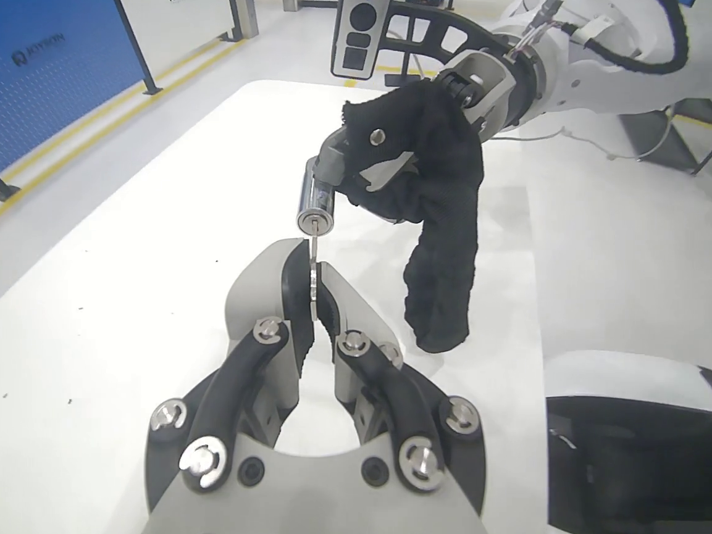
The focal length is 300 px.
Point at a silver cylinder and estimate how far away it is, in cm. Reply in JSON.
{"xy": [317, 199], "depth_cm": 13.7}
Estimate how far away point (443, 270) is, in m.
0.17
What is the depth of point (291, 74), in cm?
254.9
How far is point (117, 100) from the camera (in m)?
2.49
